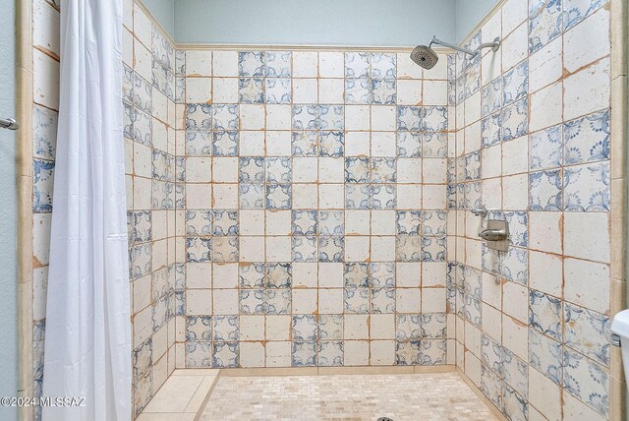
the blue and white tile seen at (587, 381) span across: 0.5 ft
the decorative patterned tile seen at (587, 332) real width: 0.5 ft
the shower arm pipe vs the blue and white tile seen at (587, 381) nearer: The blue and white tile
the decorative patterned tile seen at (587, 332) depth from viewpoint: 4.4 ft
